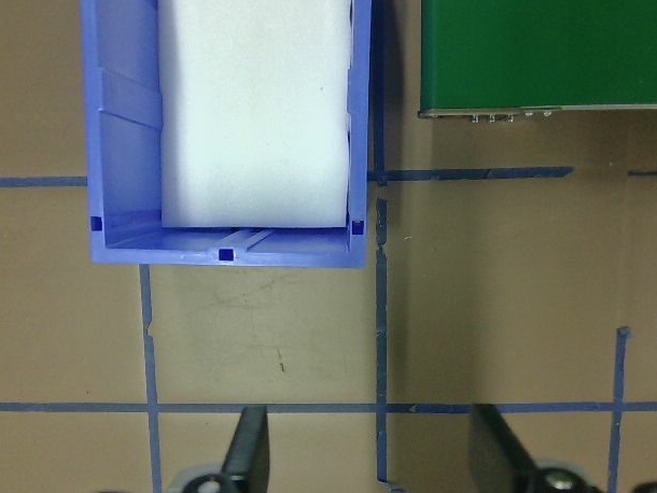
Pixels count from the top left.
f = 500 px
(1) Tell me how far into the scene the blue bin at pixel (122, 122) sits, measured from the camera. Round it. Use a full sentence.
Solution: The estimated depth of the blue bin at pixel (122, 122) from the camera is 39 cm.
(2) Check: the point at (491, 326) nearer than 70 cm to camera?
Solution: Yes
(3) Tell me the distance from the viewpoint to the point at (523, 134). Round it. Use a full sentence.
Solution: The scene depth at the point at (523, 134) is 48 cm.
